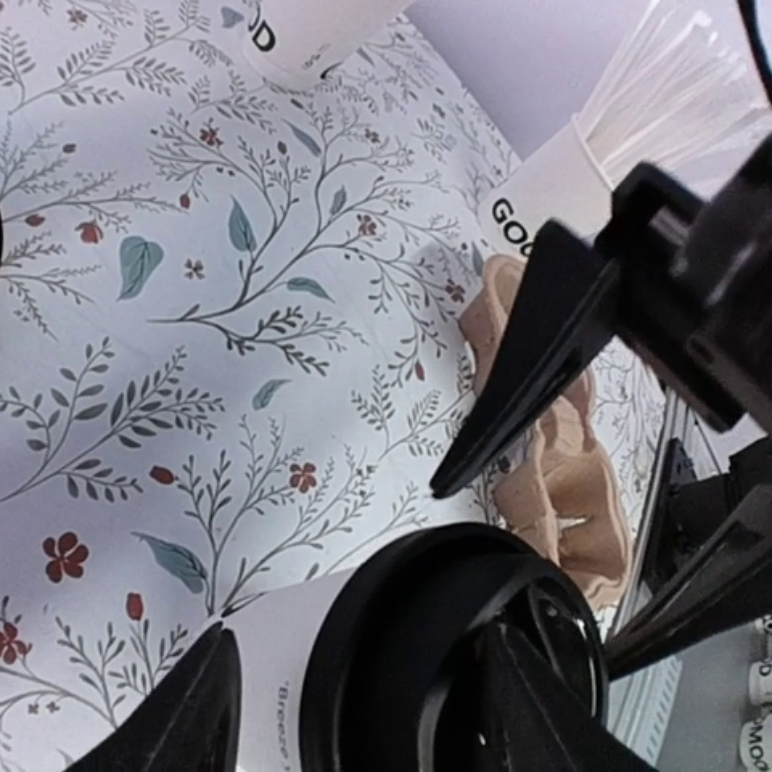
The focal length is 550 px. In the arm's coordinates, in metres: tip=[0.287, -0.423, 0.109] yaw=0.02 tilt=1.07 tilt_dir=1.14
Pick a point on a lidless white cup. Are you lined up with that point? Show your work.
Lidless white cup: pixel (562, 184)
Going straight down, the gripper lands at: (348, 654)
Offset right in the image ~ 0.201 m
Offset up in the image ~ 0.280 m
Image right, in the arm's axes = (cos(yaw), sin(yaw)) = (cos(0.02), sin(0.02)) = (1.000, 0.020)
Image up, in the arm's axes = (-sin(yaw), cos(yaw)) = (-0.020, 1.000)
Move = offset right * image right + offset up * image up = 0.201 * (1.000, 0.020) + 0.280 * (-0.020, 1.000) = (0.195, 0.284) m
Goal = tip + move = (0.287, -0.423) + (0.195, 0.284) = (0.482, -0.139) m
Length of the move = sqrt(0.195**2 + 0.284**2) = 0.345 m
Lined up (within 0.02 m)? 0.345 >= 0.02, so no
